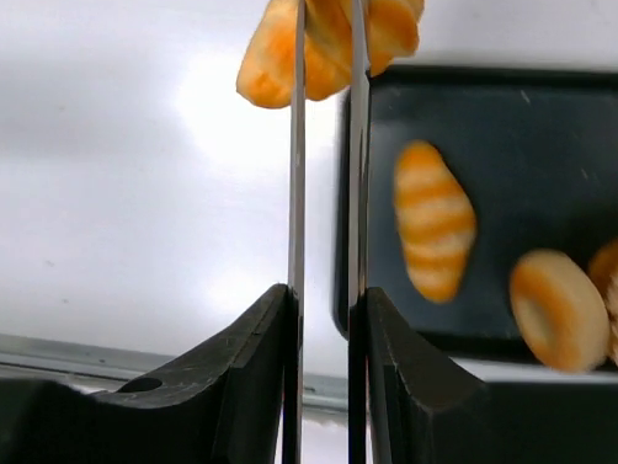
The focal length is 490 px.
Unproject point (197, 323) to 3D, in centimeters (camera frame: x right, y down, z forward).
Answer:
(-10.8, 8.8, 47.8)

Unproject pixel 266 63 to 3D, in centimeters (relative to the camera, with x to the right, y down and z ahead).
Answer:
(-1.8, -7.3, 21.0)

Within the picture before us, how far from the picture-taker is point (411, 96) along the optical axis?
390mm

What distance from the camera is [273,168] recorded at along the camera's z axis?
1.411 feet

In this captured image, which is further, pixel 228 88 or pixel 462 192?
pixel 228 88

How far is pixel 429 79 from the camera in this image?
37.9 cm

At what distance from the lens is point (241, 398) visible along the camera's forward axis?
8.0 centimetres

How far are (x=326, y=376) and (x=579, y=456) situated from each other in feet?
1.470

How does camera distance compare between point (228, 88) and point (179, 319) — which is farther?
point (179, 319)

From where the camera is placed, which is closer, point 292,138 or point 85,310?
point 292,138

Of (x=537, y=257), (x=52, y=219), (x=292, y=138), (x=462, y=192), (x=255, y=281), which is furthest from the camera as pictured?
(x=52, y=219)

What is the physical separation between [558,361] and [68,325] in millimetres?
463

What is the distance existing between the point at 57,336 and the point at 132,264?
12.4 cm

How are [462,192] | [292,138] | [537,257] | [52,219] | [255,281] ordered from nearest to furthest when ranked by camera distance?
[537,257] < [462,192] < [292,138] < [255,281] < [52,219]

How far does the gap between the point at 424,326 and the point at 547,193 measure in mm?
155

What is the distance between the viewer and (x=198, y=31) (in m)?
0.421

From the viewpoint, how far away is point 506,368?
16.40 inches

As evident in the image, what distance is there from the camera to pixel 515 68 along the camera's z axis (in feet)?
1.211

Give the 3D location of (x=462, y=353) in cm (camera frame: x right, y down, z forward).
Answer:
(13.5, 10.7, 41.5)

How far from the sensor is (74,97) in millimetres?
458

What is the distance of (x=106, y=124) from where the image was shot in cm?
45.6

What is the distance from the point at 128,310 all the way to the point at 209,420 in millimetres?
462

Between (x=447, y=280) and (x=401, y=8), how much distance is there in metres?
0.255
